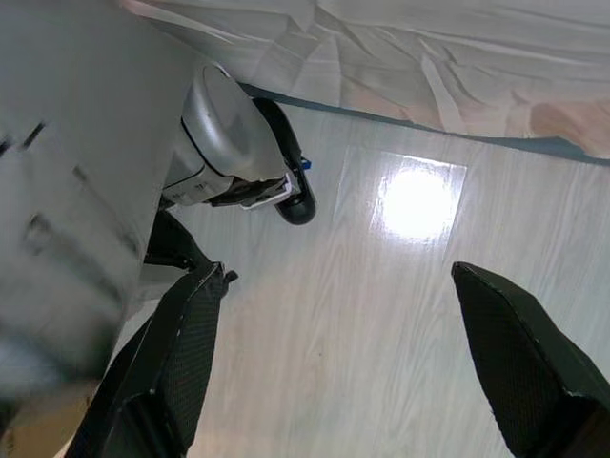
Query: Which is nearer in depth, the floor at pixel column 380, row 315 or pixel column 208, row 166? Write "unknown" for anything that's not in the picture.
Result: Pixel column 208, row 166.
